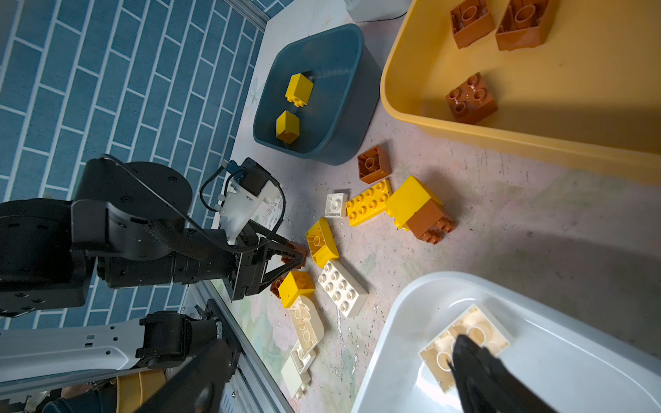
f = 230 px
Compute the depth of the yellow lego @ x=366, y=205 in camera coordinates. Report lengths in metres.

approx. 0.289m

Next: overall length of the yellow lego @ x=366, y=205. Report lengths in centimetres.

approx. 6.3cm

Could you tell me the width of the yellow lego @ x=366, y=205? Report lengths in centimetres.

approx. 3.3cm

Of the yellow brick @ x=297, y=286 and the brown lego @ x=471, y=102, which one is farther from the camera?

the yellow brick

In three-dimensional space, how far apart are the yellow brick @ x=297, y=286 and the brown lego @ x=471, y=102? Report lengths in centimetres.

approx. 28.0cm

